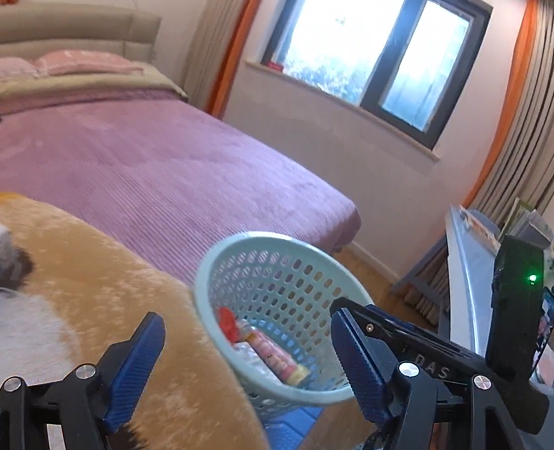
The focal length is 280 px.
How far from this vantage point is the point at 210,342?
0.722 feet

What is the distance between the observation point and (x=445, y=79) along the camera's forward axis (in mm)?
1404

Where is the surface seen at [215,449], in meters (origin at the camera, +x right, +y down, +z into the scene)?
(-0.039, 0.156, 0.144)

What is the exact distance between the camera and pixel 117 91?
1.246 meters

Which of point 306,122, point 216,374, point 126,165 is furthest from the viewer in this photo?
point 306,122

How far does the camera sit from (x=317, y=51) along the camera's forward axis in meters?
1.841

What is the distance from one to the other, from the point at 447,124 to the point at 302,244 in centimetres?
158.3

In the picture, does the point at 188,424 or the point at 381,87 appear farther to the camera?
the point at 381,87

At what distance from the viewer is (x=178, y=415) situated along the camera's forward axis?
15.3 cm

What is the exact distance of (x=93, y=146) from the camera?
0.774 metres

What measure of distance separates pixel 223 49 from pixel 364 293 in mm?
2262

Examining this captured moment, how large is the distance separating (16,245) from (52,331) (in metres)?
0.107

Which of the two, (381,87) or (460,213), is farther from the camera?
(381,87)

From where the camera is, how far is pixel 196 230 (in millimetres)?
635

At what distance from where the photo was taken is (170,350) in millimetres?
192

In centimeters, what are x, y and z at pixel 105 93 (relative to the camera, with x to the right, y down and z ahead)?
(-90.9, -74.6, 118.2)

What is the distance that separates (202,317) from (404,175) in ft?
5.635

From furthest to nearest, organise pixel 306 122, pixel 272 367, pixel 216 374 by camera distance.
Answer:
pixel 306 122
pixel 272 367
pixel 216 374

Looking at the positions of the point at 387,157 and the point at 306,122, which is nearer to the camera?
the point at 387,157

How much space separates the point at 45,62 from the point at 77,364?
1680 mm

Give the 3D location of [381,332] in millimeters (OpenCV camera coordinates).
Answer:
(64, 62, 148)

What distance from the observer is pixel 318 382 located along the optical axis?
0.400m

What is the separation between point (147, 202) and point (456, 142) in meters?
1.707
